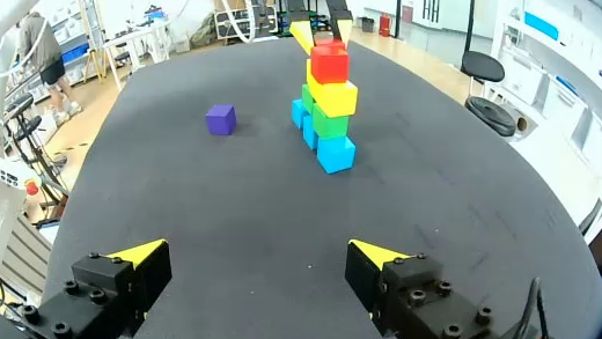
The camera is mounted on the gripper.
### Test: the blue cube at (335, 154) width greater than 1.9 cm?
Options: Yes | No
Yes

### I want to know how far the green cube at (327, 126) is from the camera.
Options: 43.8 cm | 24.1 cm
24.1 cm

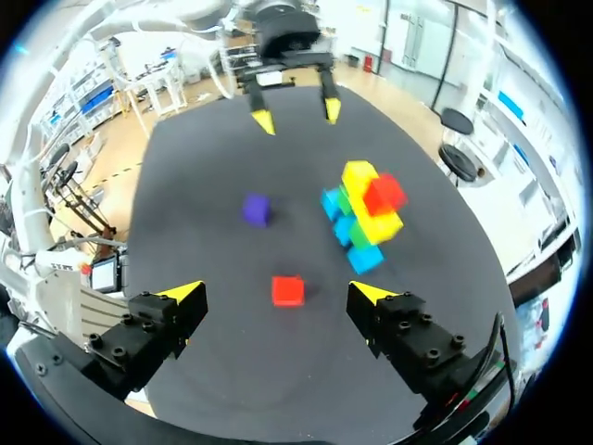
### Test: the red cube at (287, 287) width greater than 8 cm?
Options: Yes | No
No

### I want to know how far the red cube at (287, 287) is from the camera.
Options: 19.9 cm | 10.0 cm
19.9 cm

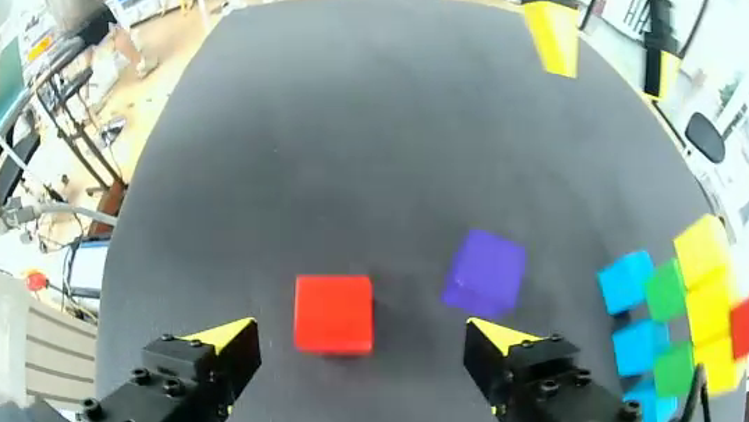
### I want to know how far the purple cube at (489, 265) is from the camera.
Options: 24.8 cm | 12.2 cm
12.2 cm

